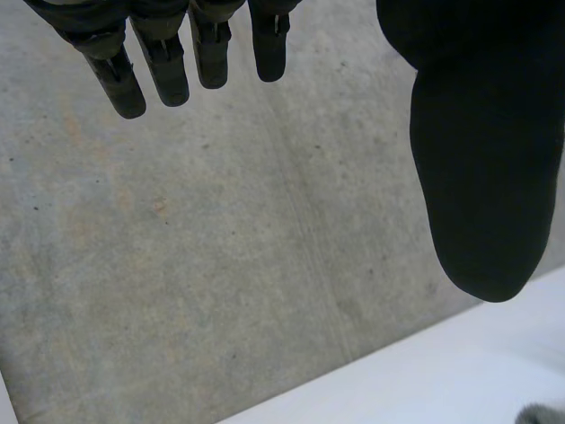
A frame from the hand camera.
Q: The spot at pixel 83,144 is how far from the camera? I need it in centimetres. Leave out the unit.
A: 62.3
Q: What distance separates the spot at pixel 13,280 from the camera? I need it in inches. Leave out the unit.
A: 23.3
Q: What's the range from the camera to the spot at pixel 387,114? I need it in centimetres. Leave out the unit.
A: 73.8
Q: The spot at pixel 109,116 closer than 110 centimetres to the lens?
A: yes
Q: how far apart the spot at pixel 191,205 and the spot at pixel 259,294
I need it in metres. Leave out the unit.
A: 0.209
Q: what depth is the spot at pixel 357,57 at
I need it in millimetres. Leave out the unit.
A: 732
